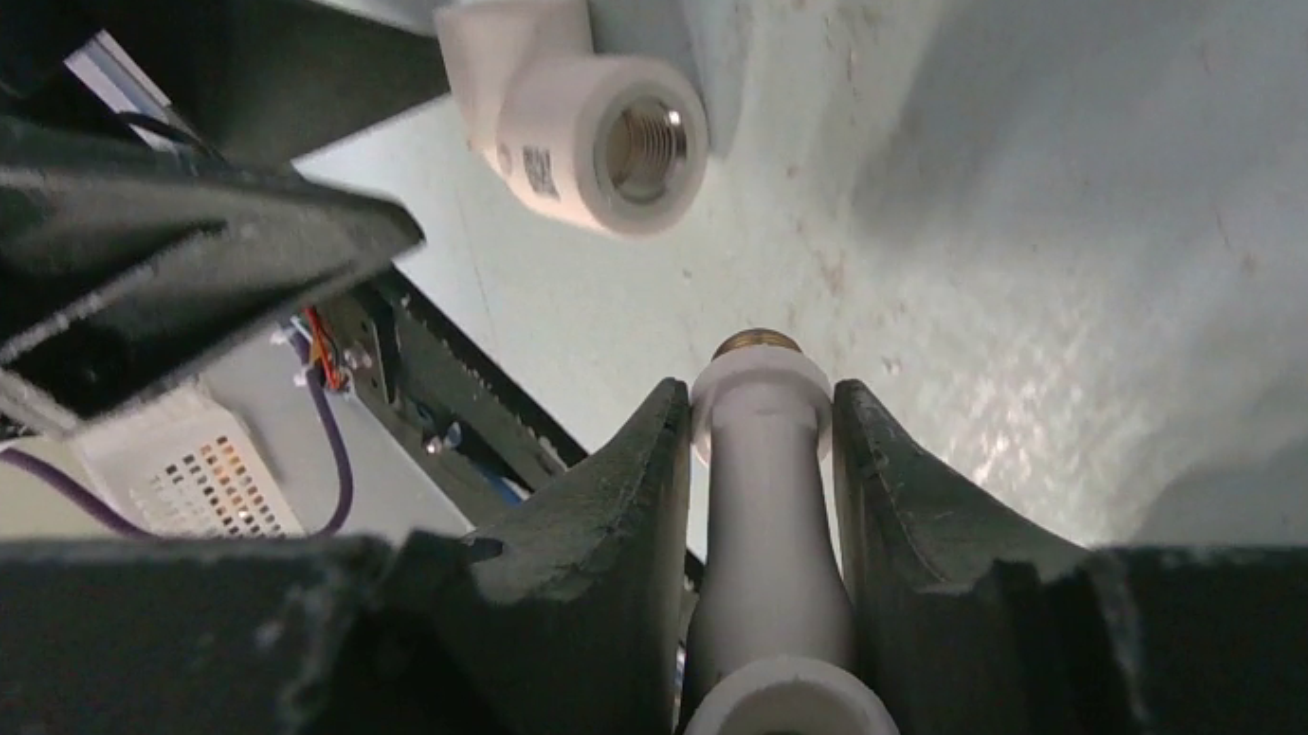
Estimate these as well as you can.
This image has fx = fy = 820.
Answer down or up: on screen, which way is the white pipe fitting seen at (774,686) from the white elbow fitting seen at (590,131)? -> down
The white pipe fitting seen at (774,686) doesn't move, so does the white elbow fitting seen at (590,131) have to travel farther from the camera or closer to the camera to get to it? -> closer
